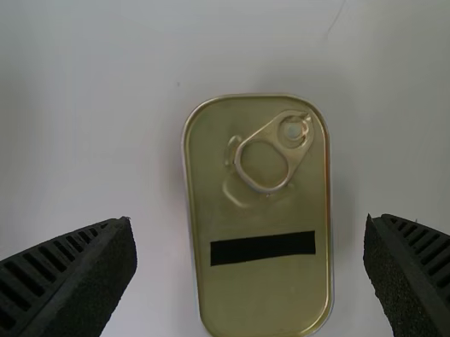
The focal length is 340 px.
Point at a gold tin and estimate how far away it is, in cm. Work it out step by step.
Location: (260, 307)
Endpoints: (189, 221), (329, 218)
Apparent size = sqrt((329 - 189)^2 + (221 - 218)^2) = 140 px
Actual size: about 5.5 cm
Distance from the camera = focal length * actual size / apparent size = 340 * 5.5 / 140 = 13.4 cm
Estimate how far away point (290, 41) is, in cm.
16.2
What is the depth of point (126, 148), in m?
0.161
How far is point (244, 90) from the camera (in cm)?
16.4
